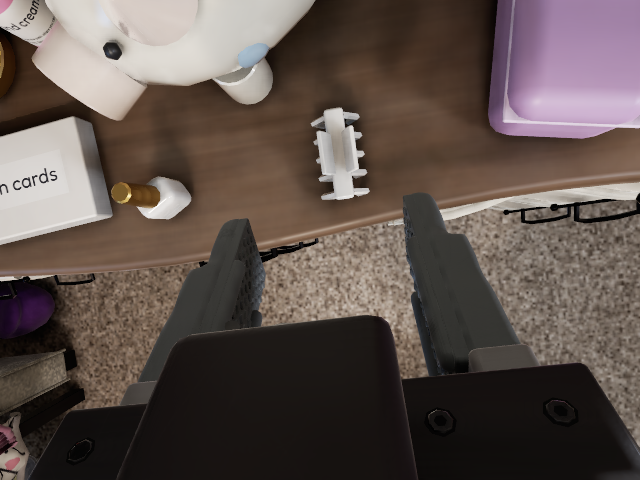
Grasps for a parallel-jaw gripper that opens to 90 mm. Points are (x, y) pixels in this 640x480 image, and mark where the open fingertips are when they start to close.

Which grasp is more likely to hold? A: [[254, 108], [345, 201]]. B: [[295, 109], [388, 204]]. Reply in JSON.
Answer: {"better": "B", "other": "slips"}

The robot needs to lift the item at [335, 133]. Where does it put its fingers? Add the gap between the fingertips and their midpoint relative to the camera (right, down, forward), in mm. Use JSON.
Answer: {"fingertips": [[302, 165], [381, 152]], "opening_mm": 52, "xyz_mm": [14, -53, 268]}

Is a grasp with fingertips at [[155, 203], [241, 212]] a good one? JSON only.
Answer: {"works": false, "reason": "finger_hits_object"}

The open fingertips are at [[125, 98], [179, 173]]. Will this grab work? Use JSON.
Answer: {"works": false, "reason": "misses"}

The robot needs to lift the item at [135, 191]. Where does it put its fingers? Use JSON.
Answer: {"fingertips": [[132, 222], [172, 171]]}

